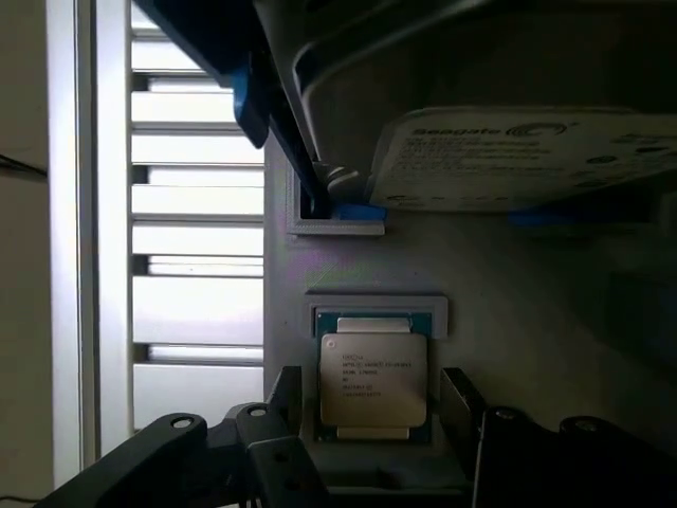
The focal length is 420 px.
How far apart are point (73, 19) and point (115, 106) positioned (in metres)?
0.040

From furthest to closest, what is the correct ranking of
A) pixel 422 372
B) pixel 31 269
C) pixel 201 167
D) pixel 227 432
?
1. pixel 31 269
2. pixel 201 167
3. pixel 422 372
4. pixel 227 432

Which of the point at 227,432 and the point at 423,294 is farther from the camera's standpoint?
the point at 423,294

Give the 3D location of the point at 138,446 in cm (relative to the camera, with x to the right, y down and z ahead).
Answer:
(-4.2, 3.9, 8.6)

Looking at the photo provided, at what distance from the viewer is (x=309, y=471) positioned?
0.251ft

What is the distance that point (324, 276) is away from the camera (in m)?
0.172

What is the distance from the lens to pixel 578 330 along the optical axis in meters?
0.172

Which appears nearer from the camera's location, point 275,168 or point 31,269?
point 275,168

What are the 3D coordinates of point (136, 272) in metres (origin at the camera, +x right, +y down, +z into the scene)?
(-0.089, 0.006, 0.184)

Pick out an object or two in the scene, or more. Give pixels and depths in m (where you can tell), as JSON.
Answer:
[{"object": "cpu", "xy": [373, 383], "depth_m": 0.160}, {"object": "Seagate hard drive", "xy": [498, 160]}, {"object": "grey holder", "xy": [438, 316], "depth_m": 0.162}]

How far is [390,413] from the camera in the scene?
0.525 ft

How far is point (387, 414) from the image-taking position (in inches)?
6.31

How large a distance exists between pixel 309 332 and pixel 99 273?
99mm

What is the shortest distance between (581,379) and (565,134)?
0.489 feet

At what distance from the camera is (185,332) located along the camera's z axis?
18.2cm

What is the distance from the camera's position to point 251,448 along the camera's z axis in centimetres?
8.6

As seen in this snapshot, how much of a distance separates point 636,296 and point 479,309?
0.061 metres

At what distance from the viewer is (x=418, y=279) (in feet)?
0.563
